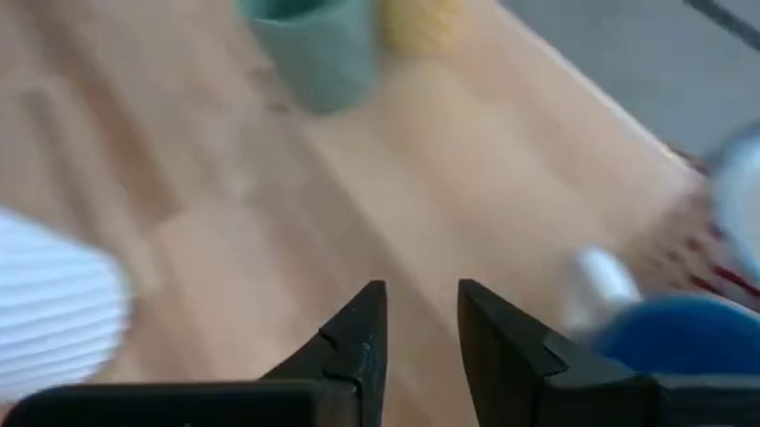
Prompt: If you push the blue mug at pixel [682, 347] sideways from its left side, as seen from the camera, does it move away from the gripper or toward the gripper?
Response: away from the gripper

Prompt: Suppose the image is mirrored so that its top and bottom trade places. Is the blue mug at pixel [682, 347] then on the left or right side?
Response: right

